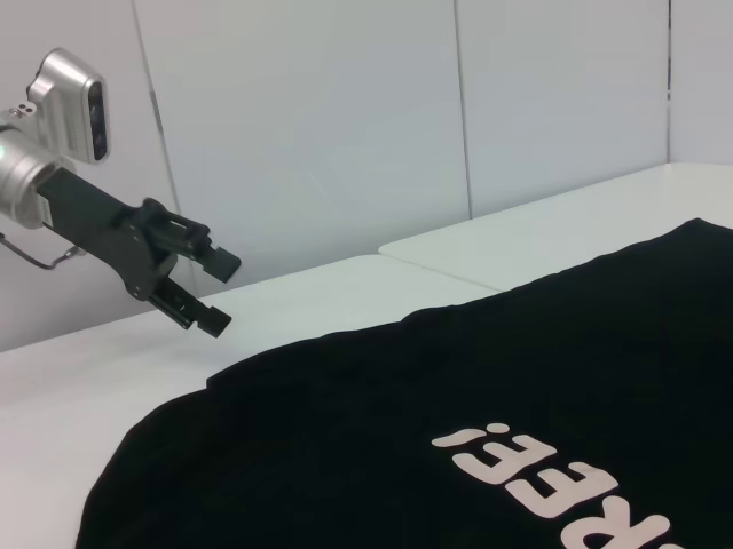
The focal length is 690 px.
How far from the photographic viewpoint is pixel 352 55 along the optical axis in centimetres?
85.8

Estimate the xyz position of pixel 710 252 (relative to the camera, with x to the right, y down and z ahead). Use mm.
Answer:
(336, -24, 699)

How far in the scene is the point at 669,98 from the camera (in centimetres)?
112.8

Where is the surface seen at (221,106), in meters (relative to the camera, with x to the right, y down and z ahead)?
(-0.174, -0.195, 0.800)

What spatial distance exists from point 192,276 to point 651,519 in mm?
621

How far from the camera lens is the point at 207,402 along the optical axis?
49.2 cm

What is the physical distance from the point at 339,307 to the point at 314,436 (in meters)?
0.256

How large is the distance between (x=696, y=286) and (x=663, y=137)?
61.0 cm

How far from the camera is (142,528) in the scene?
0.366m

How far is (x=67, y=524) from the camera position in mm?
391

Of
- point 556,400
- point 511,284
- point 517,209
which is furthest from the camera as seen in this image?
point 517,209

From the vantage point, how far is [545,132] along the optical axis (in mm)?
1029

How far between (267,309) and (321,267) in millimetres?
144

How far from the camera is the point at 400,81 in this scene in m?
0.898

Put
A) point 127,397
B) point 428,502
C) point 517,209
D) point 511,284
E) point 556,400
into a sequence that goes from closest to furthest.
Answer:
point 428,502, point 556,400, point 127,397, point 511,284, point 517,209

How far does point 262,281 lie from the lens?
80.3 cm

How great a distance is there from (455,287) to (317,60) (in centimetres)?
34.2

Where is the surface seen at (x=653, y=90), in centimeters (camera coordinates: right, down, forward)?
(44.3, -29.4, 110.9)

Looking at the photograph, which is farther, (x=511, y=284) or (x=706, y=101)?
(x=706, y=101)

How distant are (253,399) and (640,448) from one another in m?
0.254

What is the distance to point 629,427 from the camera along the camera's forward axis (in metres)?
0.411

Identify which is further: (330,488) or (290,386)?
(290,386)

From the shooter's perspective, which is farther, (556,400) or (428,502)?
(556,400)
